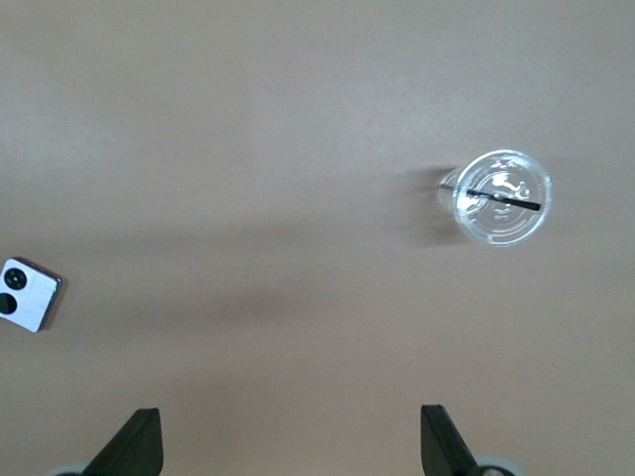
What depth does the camera see the surface at x=26, y=383 at (centimeters)? Answer in JSON. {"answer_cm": 63.5}
Estimate the distance between the camera and the surface at x=502, y=434. Measure in centimeters. Answer in JSON. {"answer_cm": 62.6}
Between the surface at x=78, y=265 and the surface at x=122, y=78, what's the distance (centimeters)? Answer in JSON. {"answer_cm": 25.9}
Estimate the camera's range to the surface at x=366, y=7. Measure in centimeters. Answer in JSON. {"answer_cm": 54.8}
